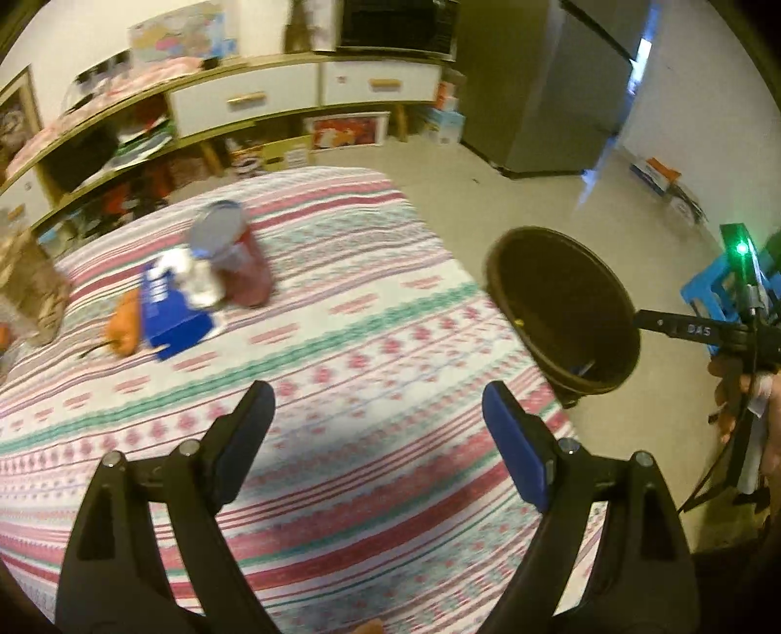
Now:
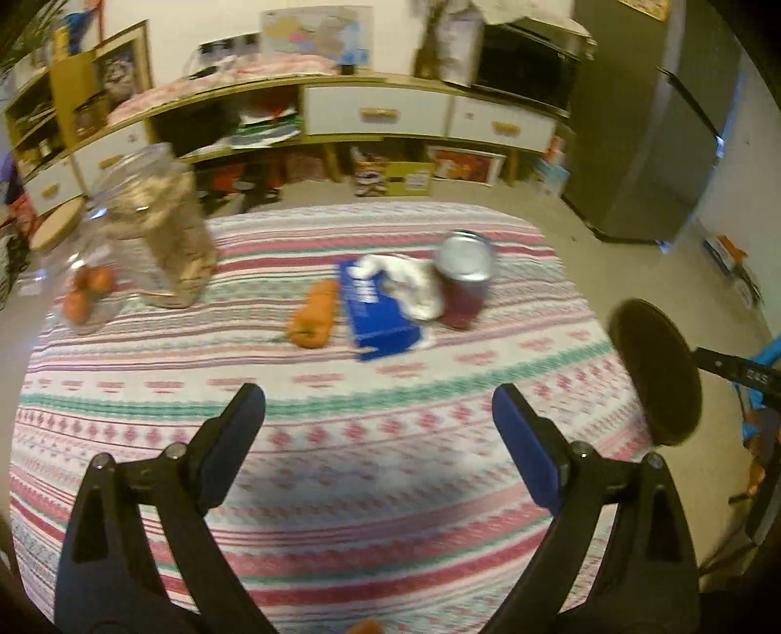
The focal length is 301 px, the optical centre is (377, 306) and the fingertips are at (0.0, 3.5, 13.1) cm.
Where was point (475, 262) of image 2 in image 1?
[223, 235]
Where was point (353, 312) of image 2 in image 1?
[146, 314]
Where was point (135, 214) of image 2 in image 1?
out of view
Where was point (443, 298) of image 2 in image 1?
[220, 279]
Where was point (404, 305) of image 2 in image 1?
[189, 296]
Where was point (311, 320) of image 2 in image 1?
[117, 331]
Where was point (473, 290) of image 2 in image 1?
[229, 264]
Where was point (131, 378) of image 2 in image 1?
[26, 413]
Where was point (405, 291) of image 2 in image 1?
[190, 280]
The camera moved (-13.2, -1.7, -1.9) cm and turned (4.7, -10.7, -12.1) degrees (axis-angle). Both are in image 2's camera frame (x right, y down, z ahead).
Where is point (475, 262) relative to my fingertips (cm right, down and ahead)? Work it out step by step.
Match in image 1: (223, 235)
Lens distortion: too large to triangulate
Depth ≈ 21.6 cm
Right of the camera ≈ 7.3 cm
Down from the camera ≈ -3.3 cm
From the fingertips = (right, down, depth) − fingertips = (7.3, -3.3, 21.6) − (0.0, 3.5, 13.1) = (7.3, -6.8, 8.5) cm
Between the fingers? no
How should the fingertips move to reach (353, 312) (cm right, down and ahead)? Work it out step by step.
Match in image 1: (146, 314)
Lens distortion: too large to triangulate
Depth ≈ 24.8 cm
Right of the camera = (x − centre x) × depth ÷ focal length = (353 − 377) × 24.8 ÷ 301 = -2.0 cm
Down from the camera = (y − centre y) × depth ÷ focal length = (312 − 306) × 24.8 ÷ 301 = 0.5 cm
From the fingertips = (right, down, depth) − fingertips = (-2.0, 0.5, 24.8) − (0.0, 3.5, 13.1) = (-2.0, -3.0, 11.7) cm
Between the fingers? no
